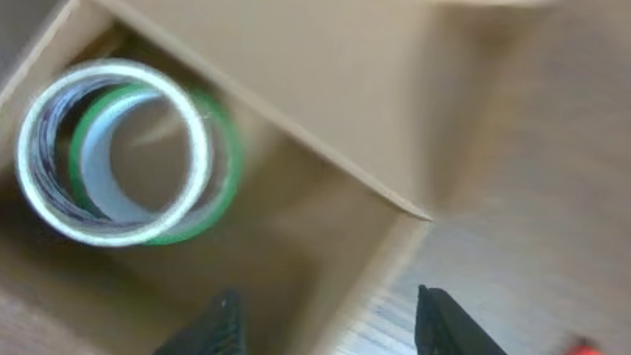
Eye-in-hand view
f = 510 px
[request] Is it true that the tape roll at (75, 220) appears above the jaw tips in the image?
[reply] yes
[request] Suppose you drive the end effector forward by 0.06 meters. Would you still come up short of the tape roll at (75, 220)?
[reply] yes
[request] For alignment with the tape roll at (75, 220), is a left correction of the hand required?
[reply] yes
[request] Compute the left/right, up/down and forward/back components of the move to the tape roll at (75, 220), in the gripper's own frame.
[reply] 0.130 meters left, then 0.077 meters down, then 0.138 meters forward
